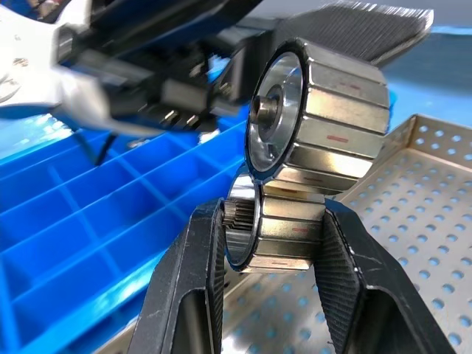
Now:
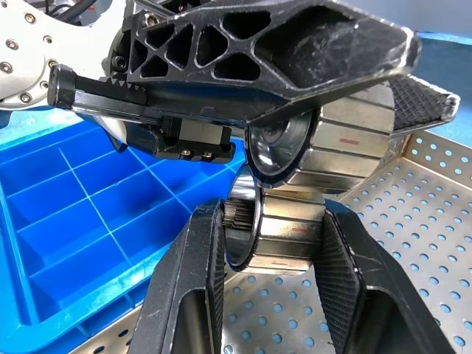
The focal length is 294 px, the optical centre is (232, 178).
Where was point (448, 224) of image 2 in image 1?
[464, 213]
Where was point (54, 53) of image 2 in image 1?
[21, 50]
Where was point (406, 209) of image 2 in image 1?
[417, 200]
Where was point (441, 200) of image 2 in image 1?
[454, 189]
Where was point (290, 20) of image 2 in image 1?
moved
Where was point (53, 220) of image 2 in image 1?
[40, 237]
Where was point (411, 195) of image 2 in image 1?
[421, 186]
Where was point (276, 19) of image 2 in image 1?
out of view
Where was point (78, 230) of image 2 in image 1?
[68, 247]
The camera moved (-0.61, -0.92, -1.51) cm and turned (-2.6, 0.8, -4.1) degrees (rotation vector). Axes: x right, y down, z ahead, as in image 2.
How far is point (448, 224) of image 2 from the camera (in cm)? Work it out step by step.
Same point in image 1: (464, 213)
Lens distortion: small
With the camera's turn undone = (464, 213) rotated by (2.6, -0.8, 4.1) degrees = (454, 215)
Shift in y = 215 - 224 = -9 px, too small to triangulate
Estimated depth ≈ 25.0 cm
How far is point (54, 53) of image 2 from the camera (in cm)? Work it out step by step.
Same point in image 1: (21, 50)
Lens distortion: small
With the camera's turn undone = (21, 50) rotated by (2.6, -0.8, 4.1) degrees = (20, 17)
Shift in y = 17 - 53 = -36 px
Pixels from centre = 17 - 178 = -161 px
Depth = (focal length · move down - pixels from centre · move ahead) / shift = (294 · (-0.92) - (-161) · (-1.51)) / (-36) = (-270.48 - 243.11) / (-36) = -513.59 / (-36) = 14.3 cm
